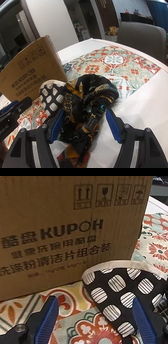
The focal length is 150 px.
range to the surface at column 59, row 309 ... 7.1in
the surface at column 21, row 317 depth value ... 6.7in
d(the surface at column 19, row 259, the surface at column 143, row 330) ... 5.1in
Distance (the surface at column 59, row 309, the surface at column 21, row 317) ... 1.9in
